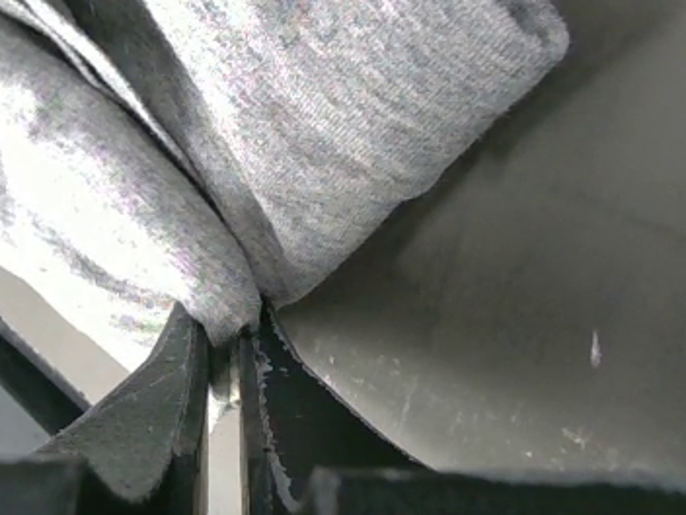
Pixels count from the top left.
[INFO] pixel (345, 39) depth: 9.1 centimeters.
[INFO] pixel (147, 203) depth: 11.8 centimeters.
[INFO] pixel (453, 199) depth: 11.2 centimeters.
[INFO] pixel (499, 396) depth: 12.4 centimeters.
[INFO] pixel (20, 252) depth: 13.6 centimeters.
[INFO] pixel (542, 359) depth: 11.6 centimeters.
